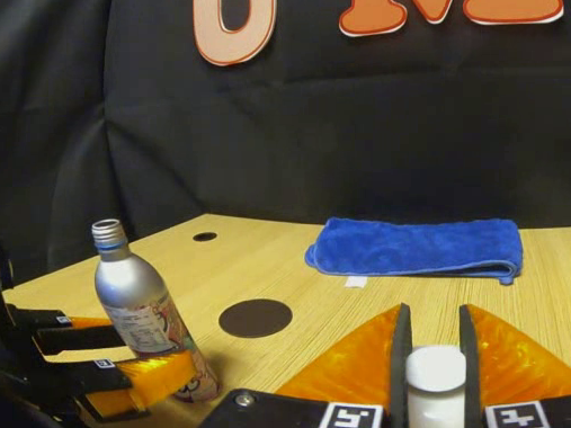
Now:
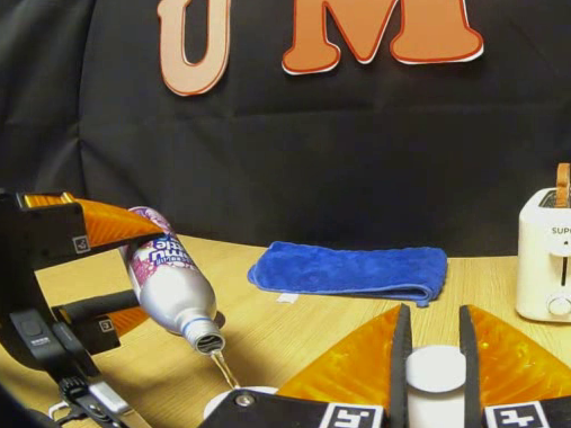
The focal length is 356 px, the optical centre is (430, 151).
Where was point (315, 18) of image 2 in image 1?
out of view
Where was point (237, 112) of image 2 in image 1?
[286, 79]
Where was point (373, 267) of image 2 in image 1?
[445, 243]
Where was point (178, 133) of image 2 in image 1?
[217, 106]
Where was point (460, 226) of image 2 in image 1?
[532, 196]
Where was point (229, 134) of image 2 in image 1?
[277, 104]
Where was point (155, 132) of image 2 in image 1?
[191, 106]
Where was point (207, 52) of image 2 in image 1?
[250, 18]
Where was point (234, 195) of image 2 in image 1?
[283, 170]
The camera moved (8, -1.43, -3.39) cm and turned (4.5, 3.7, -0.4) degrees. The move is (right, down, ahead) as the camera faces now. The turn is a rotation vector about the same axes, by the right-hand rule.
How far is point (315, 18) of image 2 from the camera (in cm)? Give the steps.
Same point in image 1: out of view, so can't triangulate
Depth by eye ≈ 54.6 cm
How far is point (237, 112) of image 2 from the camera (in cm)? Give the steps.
Same point in image 1: (286, 79)
Lens distortion: too large to triangulate
Depth by eye ≈ 60.9 cm
